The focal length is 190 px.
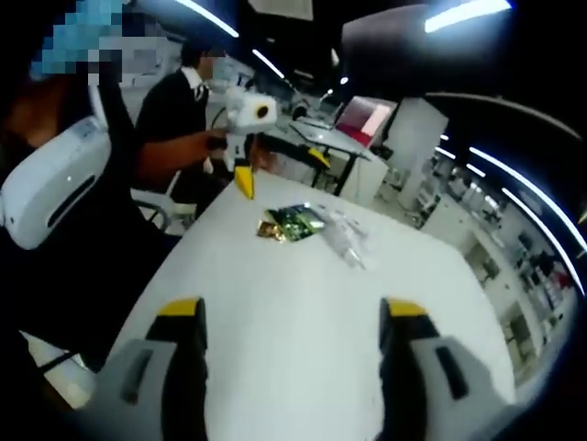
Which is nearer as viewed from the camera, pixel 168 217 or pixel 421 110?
pixel 168 217

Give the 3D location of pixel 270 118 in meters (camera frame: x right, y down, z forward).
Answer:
(-0.038, -0.164, 0.289)

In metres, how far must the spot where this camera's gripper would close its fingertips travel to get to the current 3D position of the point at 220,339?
0.171

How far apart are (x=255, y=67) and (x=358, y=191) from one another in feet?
15.539

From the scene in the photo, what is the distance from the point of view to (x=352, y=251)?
1.369 ft

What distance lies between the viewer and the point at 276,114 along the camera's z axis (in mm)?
295

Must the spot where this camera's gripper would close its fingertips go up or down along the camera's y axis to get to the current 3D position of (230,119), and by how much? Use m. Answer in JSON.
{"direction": "up", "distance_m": 0.212}

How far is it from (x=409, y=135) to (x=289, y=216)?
4.750 m

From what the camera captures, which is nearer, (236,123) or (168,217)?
(236,123)

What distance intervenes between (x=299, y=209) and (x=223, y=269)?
29.2 centimetres

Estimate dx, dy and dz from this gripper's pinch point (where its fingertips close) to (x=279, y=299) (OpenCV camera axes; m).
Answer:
(-0.034, 0.079, 0.163)

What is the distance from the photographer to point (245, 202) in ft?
1.596

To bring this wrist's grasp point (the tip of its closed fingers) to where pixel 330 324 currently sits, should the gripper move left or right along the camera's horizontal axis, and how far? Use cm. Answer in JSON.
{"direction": "right", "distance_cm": 5.1}

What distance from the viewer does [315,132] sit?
0.746 m

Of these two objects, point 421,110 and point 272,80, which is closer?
point 421,110

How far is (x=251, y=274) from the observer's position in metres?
0.315

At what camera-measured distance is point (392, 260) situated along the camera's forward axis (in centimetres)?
48.9

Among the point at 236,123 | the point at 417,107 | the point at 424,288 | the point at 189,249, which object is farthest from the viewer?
the point at 417,107

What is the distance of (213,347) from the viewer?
0.627 ft

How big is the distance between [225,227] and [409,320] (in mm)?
373

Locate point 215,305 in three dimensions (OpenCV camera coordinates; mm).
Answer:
(-114, 130, 244)

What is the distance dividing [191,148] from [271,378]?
0.412 metres

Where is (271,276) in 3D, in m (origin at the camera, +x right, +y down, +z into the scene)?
(-0.039, 0.104, 0.327)

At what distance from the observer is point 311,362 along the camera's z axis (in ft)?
0.704

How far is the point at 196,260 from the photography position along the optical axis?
0.295 meters

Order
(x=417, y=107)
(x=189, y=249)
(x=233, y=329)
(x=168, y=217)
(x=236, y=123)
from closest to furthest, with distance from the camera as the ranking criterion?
(x=233, y=329) < (x=236, y=123) < (x=189, y=249) < (x=168, y=217) < (x=417, y=107)

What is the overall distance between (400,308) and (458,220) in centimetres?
290.3
